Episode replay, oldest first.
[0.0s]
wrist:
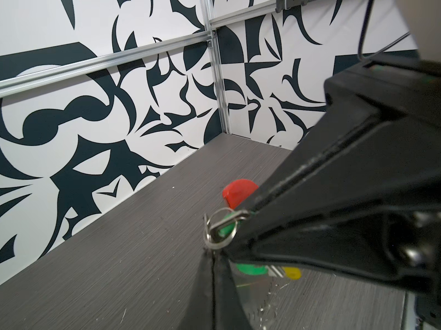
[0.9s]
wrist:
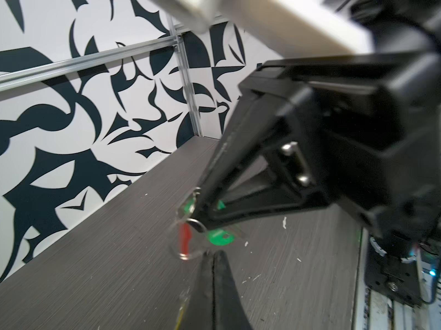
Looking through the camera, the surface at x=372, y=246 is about 40 cm away.
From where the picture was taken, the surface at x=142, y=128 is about 74 cm away.
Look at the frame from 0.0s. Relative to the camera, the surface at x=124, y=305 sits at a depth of 39 cm.
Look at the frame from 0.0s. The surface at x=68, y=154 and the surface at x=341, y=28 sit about 85 cm from each other.
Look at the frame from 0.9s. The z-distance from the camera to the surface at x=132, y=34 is 63 cm.
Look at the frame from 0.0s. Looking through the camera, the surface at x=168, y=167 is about 81 cm away.
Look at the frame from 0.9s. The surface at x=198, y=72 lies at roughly 81 cm from the camera.
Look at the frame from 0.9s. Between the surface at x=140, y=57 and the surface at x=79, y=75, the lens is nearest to the surface at x=79, y=75.
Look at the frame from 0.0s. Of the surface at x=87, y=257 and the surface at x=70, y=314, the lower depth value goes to the surface at x=70, y=314.
